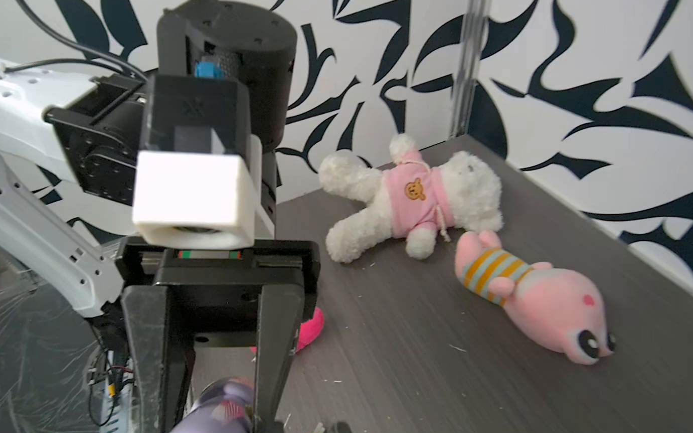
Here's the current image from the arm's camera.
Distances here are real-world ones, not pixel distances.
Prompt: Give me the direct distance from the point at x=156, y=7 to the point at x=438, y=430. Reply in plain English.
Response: roughly 27.8 inches

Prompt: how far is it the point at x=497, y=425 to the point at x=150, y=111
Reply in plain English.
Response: I'd say 18.6 inches.

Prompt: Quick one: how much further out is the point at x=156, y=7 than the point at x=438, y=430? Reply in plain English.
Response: 5.2 inches.

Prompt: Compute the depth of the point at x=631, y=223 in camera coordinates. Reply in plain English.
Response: It's roughly 23.1 inches from the lens.

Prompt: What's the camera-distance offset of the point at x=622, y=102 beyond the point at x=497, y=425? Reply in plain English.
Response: Roughly 5.9 inches.

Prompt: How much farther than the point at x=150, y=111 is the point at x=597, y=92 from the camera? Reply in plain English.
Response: 19.2 inches more distance.

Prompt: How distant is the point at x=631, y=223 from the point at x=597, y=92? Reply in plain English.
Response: About 7.9 inches, straight-line.

